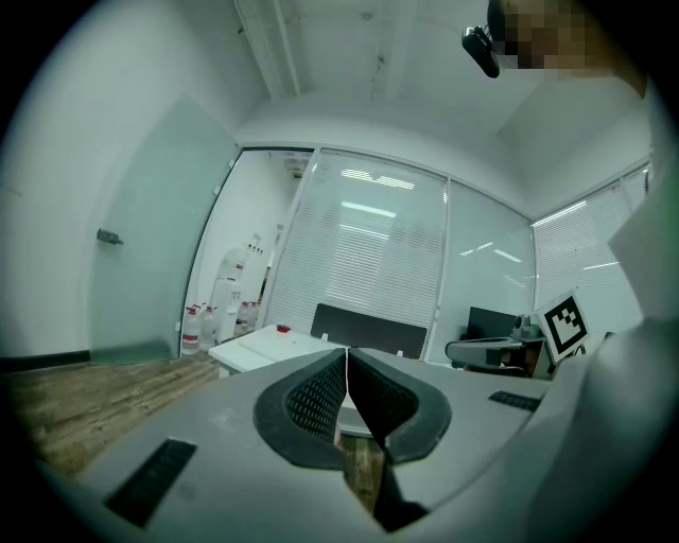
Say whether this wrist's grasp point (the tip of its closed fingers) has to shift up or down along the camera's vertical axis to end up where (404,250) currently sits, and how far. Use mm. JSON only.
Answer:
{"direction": "up", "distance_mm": 206}

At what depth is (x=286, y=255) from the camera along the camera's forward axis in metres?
1.17

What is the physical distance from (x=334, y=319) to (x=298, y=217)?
0.82 meters

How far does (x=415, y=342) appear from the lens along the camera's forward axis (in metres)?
1.01

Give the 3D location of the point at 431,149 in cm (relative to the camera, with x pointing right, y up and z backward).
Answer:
(91.0, 124.9, -127.7)

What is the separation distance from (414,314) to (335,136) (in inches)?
69.15

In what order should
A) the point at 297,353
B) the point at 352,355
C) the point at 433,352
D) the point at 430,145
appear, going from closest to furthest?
the point at 352,355 < the point at 297,353 < the point at 433,352 < the point at 430,145

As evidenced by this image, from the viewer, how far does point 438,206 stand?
120.4 cm

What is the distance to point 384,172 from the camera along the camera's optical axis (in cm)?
126.0

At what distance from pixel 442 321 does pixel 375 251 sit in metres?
0.74

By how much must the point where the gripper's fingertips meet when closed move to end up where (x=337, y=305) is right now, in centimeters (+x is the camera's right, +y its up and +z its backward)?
(-3.7, -19.2, -99.5)

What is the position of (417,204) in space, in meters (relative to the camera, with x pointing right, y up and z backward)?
(0.628, 0.559, -1.209)

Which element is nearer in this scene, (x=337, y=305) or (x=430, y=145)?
(x=337, y=305)

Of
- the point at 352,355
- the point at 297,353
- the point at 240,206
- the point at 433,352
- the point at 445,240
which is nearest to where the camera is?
the point at 352,355

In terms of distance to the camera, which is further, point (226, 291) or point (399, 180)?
point (226, 291)

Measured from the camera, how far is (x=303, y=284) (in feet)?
3.72

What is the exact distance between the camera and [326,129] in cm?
131.6

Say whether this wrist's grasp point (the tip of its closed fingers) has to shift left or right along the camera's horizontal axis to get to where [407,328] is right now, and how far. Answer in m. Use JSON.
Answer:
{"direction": "right", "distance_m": 0.445}

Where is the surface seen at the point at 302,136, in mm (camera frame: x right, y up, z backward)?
(-394, 1360, -1310)

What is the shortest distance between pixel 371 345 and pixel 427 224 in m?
1.02

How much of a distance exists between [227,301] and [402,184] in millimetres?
2351

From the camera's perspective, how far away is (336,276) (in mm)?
1138

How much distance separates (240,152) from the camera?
4.373ft

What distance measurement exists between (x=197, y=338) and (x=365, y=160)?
2.51 meters

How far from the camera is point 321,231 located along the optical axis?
1.19 meters

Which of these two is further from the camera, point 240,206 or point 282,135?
point 240,206

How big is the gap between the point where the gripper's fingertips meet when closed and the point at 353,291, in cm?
101.6
